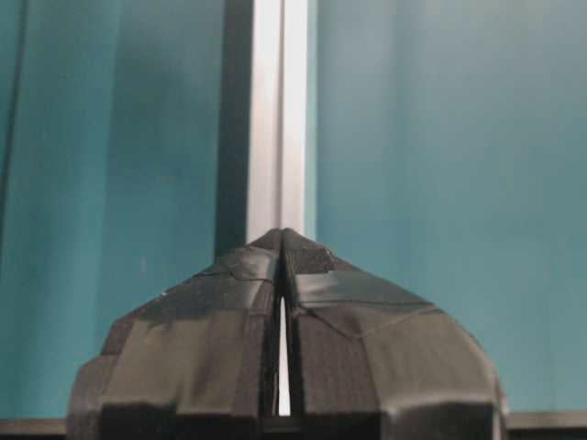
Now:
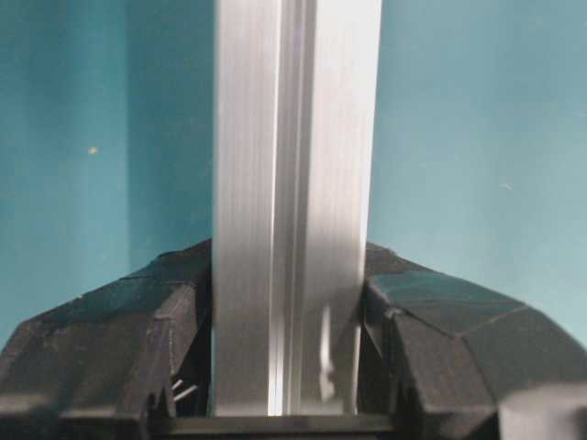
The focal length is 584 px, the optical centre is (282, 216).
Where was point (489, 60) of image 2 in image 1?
[390, 196]
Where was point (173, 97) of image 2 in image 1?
[195, 220]
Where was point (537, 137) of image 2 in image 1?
[426, 241]
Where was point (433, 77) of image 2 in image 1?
[356, 206]
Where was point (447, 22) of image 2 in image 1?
[362, 174]
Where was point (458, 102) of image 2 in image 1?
[373, 221]
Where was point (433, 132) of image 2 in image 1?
[359, 240]
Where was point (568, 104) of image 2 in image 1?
[443, 221]
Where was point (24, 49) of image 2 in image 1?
[104, 193]
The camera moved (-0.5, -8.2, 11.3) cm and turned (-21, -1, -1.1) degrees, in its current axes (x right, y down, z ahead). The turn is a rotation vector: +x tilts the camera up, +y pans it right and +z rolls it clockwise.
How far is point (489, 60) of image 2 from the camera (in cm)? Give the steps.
In image 1: (390, 196)
Lens distortion: small
With the camera's turn undone = (390, 196) rotated by (21, 1, 1.1) degrees = (413, -29)
Disparity in y = -29 - 60 = -89 px
Pixels from centre = -29 - 216 = -245 px
Depth = (focal length × move down - pixels from centre × move ahead) / disparity = (584 × (-8.2) - (-245) × 11.3) / (-89) = (-4788.8 - (-2768.5)) / (-89) = -2020.3 / (-89) = 22.7 cm
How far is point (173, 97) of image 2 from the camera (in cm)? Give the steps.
In image 1: (195, 220)
Lens distortion: small
With the camera's turn undone = (195, 220) rotated by (21, 1, 1.1) degrees = (202, -5)
Disparity in y = -5 - 97 = -102 px
Pixels from centre = -5 - 216 = -221 px
Depth = (focal length × move down - pixels from centre × move ahead) / disparity = (584 × (-8.2) - (-221) × 11.3) / (-102) = (-4788.8 - (-2497.3)) / (-102) = -2291.5 / (-102) = 22.5 cm
